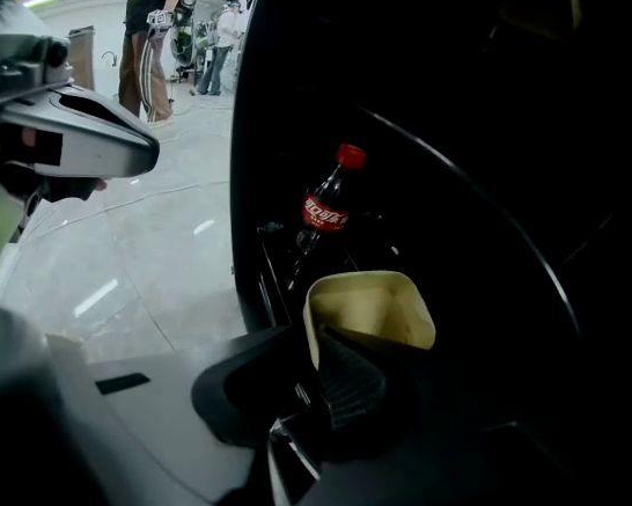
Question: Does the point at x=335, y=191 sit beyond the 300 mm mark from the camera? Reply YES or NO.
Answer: NO

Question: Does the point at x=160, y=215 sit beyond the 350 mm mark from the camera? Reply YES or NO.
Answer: YES

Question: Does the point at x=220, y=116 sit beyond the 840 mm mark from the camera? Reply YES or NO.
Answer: YES

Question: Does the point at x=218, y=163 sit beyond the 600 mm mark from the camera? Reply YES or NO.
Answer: YES

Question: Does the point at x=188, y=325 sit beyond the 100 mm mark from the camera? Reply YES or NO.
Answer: YES

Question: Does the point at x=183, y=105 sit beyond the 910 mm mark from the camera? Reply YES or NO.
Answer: YES

